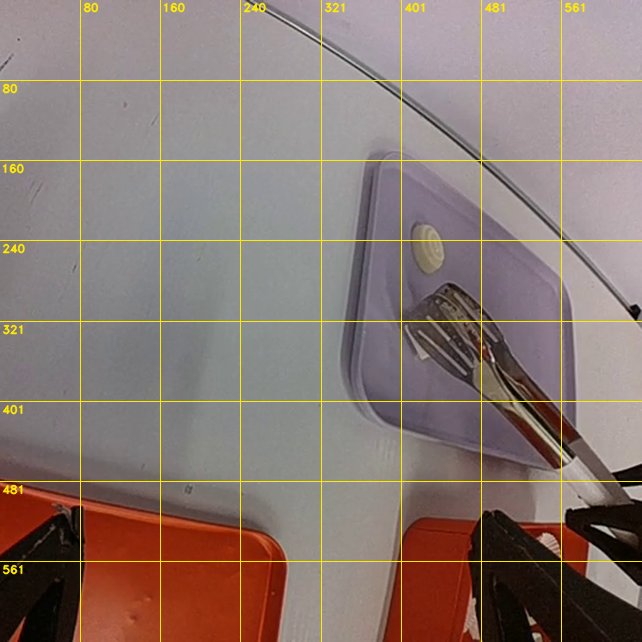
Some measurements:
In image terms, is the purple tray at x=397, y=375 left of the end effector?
no
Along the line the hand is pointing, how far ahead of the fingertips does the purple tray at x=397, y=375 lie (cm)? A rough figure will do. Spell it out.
nineteen centimetres
